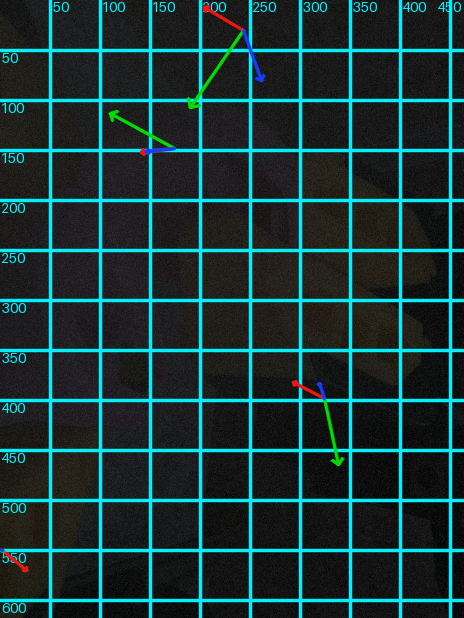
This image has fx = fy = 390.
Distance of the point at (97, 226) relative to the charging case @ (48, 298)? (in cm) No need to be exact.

Somewhere around 2cm.

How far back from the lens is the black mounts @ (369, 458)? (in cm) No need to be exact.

12cm from the camera.

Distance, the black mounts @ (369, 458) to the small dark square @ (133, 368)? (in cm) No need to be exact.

Close to 8cm.

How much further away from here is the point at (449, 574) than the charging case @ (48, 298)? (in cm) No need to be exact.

I'd say 13cm.

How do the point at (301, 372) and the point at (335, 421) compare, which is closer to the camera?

That would be the point at (301, 372).

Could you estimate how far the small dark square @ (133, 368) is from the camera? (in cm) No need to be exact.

Approximately 7cm.

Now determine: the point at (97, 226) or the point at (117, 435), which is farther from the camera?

The point at (117, 435) is the farther one.

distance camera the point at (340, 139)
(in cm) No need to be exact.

Its depth is about 78cm.

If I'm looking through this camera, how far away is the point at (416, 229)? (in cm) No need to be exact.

I'd say 11cm.

